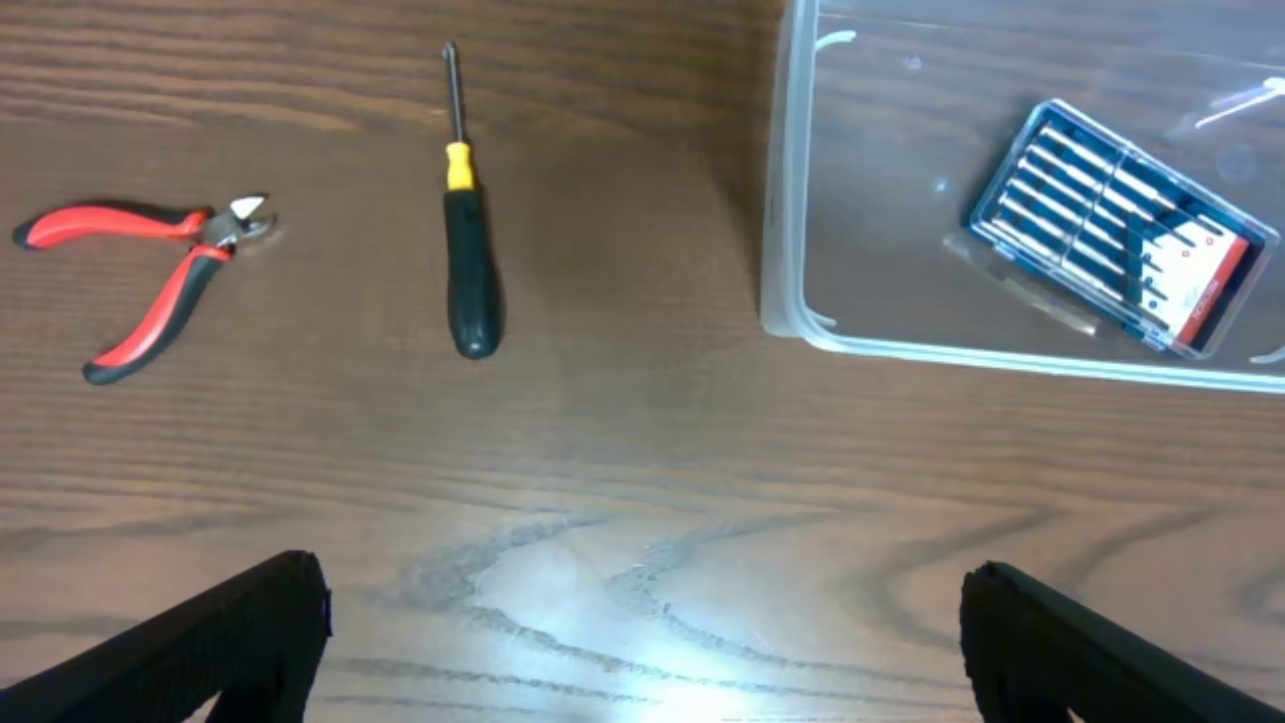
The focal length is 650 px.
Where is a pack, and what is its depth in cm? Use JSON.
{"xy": [1119, 225], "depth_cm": 32.4}
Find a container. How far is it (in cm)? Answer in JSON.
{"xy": [788, 242], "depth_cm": 31.7}
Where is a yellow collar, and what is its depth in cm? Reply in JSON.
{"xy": [460, 167], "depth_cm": 30.5}
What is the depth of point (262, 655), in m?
0.081
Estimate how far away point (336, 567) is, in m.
0.304
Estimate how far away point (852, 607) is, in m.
0.315
